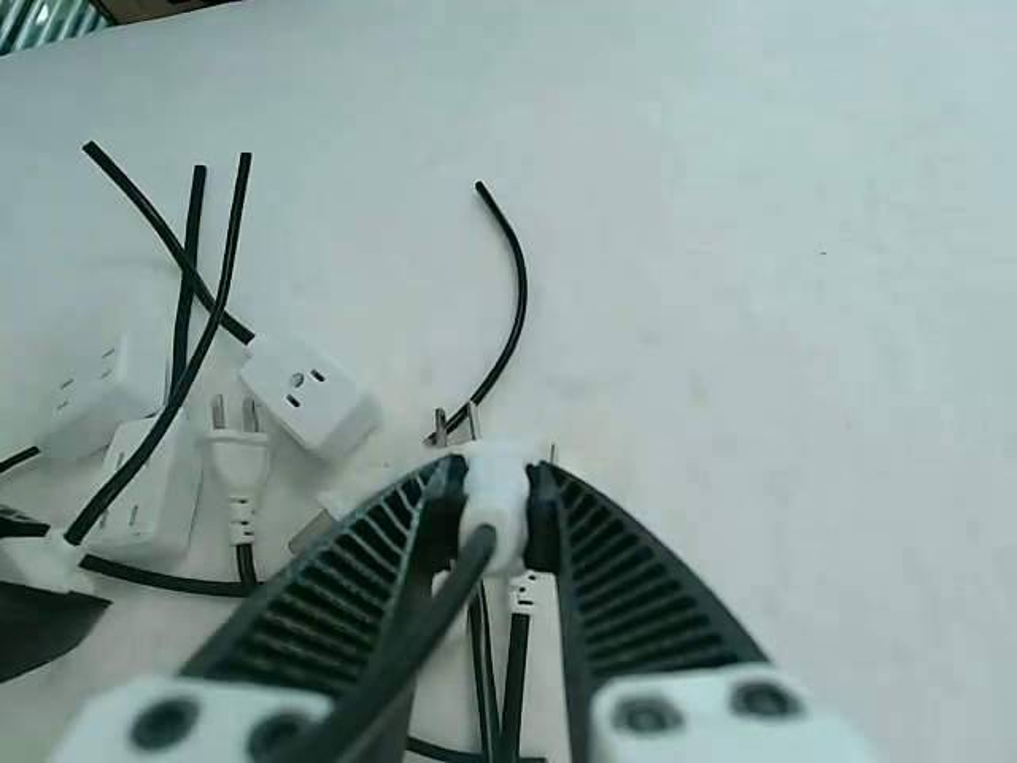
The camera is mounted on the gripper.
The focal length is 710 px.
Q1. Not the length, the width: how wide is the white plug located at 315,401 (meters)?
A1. 0.027

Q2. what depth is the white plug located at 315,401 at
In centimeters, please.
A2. 24.6

